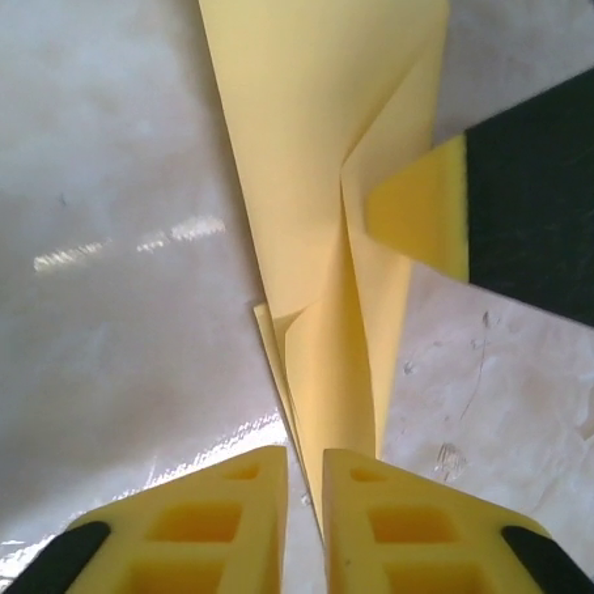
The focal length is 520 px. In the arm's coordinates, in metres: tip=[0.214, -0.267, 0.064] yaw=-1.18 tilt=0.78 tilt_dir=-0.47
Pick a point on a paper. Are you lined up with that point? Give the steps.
Paper: pixel (327, 54)
Where the gripper would land if lowered straight down: (187, 416)
Offset right in the image ≈ 0.043 m
Offset up in the image ≈ 0.107 m
Image right, in the arm's axes = (cos(yaw), sin(yaw)) = (cos(-1.18), sin(-1.18)) = (0.381, -0.925)
Image up, in the arm's axes = (-sin(yaw), cos(yaw)) = (0.925, 0.381)
Move = offset right * image right + offset up * image up = 0.043 * (0.381, -0.925) + 0.107 * (0.925, 0.381) = (0.115, 0.001) m
Goal = tip + move = (0.214, -0.267) + (0.115, 0.001) = (0.329, -0.266) m
Length of the move = sqrt(0.115^2 + 0.001^2) = 0.115 m
Lined up (within 0.02 m)? 0.115 >= 0.02, so no
